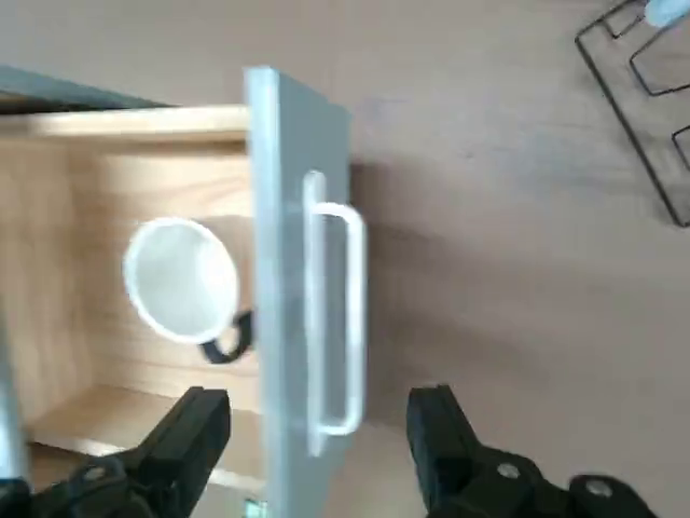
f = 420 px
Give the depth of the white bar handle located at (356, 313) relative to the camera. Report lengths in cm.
About 27.8 centimetres
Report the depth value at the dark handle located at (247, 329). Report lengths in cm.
About 35.3 centimetres
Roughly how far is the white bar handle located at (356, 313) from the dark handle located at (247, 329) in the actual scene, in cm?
About 12.0 centimetres
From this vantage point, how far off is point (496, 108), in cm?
About 46.1 centimetres
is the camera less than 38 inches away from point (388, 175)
Yes
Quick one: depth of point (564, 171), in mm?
About 454 millimetres
